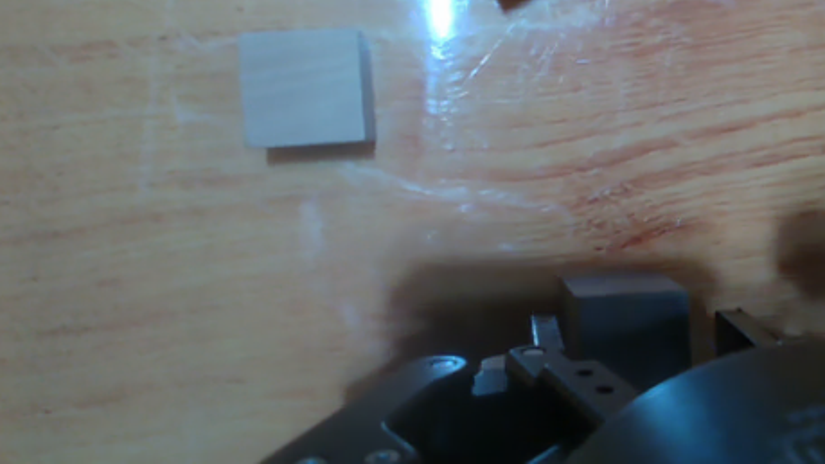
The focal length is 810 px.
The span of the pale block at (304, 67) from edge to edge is 3 centimeters.
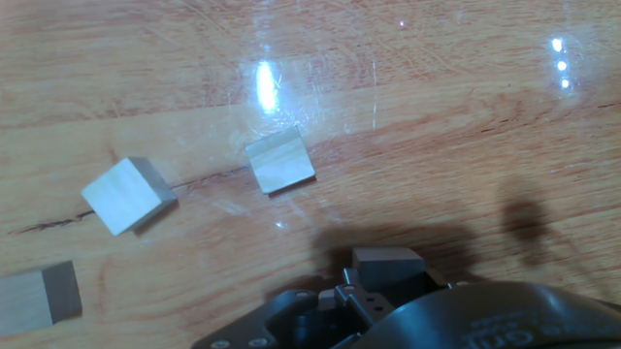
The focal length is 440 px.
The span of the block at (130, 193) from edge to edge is 4 centimeters.
